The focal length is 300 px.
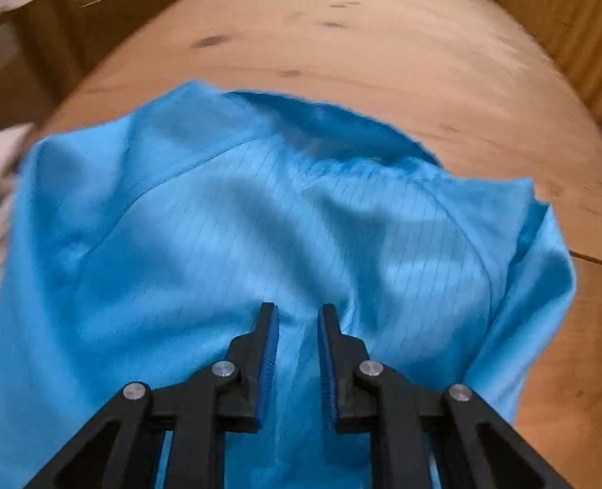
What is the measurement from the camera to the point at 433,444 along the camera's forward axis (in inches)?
2.63

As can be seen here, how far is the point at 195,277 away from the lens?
123mm

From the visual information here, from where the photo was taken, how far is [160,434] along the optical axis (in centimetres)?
6.5

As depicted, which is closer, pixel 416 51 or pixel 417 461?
pixel 417 461

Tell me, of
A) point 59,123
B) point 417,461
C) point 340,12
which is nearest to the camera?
point 417,461

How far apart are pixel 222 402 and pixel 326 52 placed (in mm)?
339

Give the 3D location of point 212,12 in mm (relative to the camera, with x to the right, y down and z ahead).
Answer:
(-140, -369, 350)

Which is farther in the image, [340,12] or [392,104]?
[340,12]

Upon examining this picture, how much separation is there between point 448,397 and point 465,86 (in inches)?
13.36

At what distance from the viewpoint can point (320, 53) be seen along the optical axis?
28.1cm

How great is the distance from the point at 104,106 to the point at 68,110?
0.070 metres

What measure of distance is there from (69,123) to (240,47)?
221mm

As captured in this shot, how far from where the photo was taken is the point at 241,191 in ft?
0.454

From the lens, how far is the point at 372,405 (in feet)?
0.233

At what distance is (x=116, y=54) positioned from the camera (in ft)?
0.999

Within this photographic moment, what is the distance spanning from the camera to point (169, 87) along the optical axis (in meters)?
0.255

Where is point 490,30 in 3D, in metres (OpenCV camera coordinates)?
(0.381, -0.422, 0.381)

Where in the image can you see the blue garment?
[212, 223]
